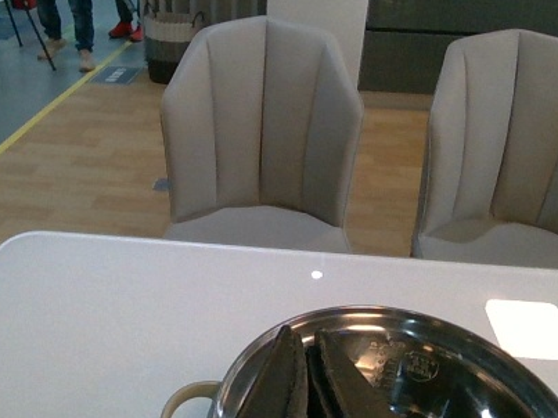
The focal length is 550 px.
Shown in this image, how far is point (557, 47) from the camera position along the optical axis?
1360 mm

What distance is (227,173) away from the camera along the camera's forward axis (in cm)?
148.1

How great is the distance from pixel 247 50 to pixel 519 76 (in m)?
0.66

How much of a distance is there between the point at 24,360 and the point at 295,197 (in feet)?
3.24

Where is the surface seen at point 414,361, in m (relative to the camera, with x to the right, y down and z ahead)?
(0.110, 0.124, 0.449)

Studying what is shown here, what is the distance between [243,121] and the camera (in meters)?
1.44

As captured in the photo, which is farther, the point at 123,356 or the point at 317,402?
the point at 123,356

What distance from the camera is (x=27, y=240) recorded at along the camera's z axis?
0.79m

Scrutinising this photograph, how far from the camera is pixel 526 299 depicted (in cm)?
72.7

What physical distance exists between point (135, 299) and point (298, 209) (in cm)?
86.4

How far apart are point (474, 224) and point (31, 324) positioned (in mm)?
1138

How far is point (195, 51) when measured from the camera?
1.36 metres

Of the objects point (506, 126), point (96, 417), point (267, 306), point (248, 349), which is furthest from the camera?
point (506, 126)

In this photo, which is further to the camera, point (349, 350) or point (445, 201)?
point (445, 201)

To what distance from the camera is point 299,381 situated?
82 millimetres

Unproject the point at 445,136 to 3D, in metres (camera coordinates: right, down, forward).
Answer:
(0.380, -0.166, 1.293)

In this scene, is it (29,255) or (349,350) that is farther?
(29,255)

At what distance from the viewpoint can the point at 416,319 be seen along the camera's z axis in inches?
17.70

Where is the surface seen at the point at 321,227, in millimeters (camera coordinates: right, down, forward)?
(109, 49, 1430)

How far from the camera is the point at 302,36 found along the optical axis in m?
1.38

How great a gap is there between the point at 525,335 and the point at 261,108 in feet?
3.08

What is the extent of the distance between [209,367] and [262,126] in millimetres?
947

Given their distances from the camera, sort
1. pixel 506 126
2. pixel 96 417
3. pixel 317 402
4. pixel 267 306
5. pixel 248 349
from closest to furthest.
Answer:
pixel 317 402 → pixel 248 349 → pixel 96 417 → pixel 267 306 → pixel 506 126
